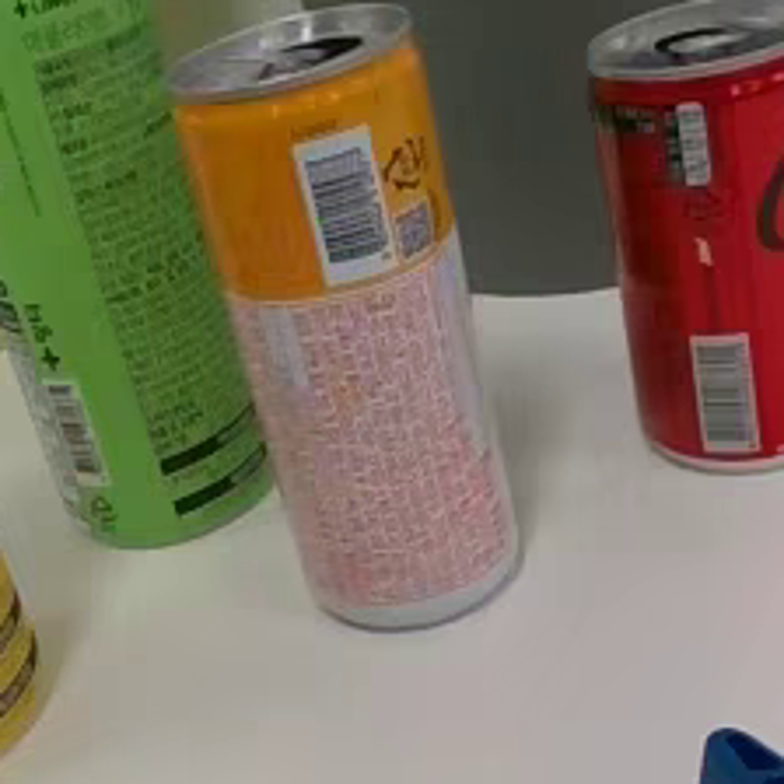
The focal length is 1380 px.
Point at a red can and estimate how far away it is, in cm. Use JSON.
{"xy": [719, 169], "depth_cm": 29.8}
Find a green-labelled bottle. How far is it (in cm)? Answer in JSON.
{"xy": [29, 54], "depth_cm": 31.7}
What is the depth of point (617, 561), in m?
0.320
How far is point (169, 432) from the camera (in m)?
0.363
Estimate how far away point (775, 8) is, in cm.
31.4
